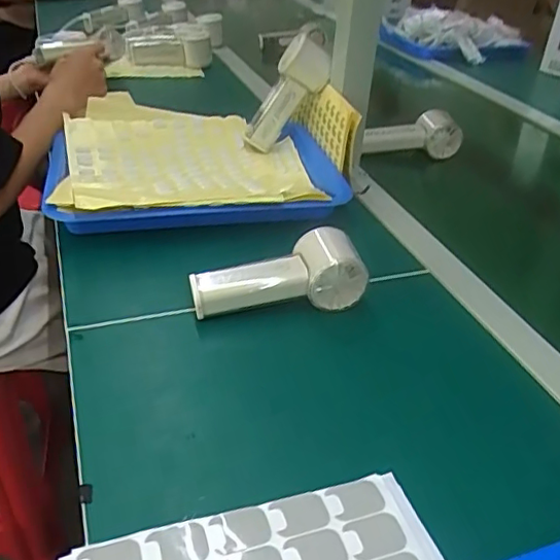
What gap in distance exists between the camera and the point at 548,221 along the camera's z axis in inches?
45.37

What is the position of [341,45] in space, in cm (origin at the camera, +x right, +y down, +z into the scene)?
(7.4, -28.2, 71.8)

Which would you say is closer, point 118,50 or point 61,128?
point 61,128

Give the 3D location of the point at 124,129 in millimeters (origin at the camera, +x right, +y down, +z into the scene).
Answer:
(-200, -193, 764)

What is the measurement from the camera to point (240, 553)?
1.107 feet

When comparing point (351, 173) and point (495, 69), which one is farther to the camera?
point (495, 69)

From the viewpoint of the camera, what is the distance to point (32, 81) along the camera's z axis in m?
1.009

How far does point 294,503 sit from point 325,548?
0.113 feet

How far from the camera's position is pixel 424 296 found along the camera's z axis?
57.8 cm

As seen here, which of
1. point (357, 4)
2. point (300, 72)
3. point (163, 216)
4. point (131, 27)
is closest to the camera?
point (163, 216)

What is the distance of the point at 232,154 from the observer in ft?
2.560

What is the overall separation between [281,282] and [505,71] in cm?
107.7

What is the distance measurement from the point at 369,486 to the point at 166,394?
16.1cm

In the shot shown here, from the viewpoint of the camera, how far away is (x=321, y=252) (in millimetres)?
517

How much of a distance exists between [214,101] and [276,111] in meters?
0.452

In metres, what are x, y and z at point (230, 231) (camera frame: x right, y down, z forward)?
(-0.052, -0.051, 0.627)

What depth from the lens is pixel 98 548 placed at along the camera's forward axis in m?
0.338

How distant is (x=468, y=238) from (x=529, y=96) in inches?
15.67

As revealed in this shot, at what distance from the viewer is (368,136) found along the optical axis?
81.9 cm

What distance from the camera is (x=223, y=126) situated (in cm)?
80.6

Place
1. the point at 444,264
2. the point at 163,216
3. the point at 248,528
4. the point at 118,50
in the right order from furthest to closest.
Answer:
the point at 118,50, the point at 444,264, the point at 163,216, the point at 248,528

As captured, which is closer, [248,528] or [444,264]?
[248,528]

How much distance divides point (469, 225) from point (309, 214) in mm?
640
